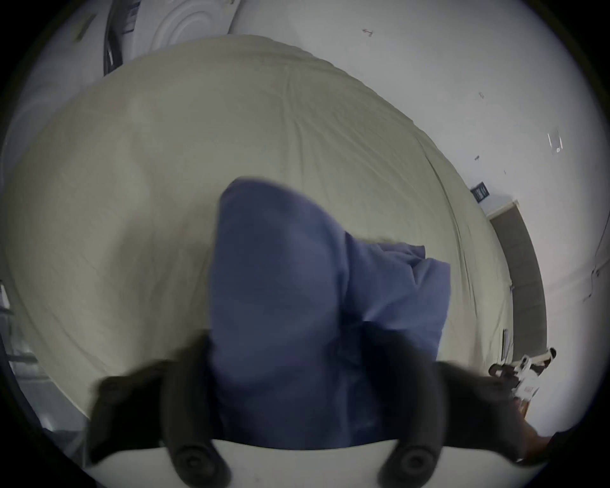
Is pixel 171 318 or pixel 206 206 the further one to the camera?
pixel 206 206

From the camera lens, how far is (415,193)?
272mm

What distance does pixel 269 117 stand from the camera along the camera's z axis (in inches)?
7.14

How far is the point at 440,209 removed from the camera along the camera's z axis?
314 mm

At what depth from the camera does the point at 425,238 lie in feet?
0.77

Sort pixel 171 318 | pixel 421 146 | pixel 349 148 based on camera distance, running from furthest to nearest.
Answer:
pixel 421 146 → pixel 349 148 → pixel 171 318

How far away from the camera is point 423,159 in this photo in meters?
0.40

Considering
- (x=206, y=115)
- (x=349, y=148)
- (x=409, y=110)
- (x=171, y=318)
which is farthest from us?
(x=409, y=110)

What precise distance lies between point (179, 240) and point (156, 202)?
1.45 inches

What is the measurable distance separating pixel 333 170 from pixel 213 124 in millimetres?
142

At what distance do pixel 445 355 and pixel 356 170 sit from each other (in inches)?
11.84

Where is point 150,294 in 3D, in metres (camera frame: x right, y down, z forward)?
(-0.097, 0.031, 0.083)

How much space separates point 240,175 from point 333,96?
0.32m

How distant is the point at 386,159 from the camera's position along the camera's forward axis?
10.51 inches

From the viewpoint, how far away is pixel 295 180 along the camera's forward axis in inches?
6.38

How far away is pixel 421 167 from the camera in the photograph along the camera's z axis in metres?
0.35

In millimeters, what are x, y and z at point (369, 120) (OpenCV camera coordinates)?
(143, -276, 322)

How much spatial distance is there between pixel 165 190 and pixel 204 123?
0.299ft

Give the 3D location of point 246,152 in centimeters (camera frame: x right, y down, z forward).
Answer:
(-5.5, -8.6, 14.9)

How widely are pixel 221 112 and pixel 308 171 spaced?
12.5 cm

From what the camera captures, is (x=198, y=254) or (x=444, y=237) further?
(x=444, y=237)

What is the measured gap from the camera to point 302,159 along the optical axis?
0.18m

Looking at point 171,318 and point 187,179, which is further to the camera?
point 187,179
